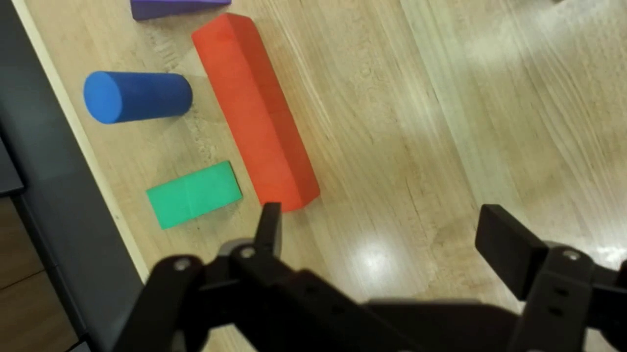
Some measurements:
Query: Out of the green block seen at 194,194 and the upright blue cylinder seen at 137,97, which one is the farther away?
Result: the green block
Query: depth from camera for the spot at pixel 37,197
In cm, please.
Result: 210.8 cm
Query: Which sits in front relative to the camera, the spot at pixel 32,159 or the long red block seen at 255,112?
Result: the long red block seen at 255,112
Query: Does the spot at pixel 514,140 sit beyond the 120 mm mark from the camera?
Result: yes
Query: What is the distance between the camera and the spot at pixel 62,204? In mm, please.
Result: 2037 mm
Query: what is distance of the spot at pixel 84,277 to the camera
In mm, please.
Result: 2114 mm
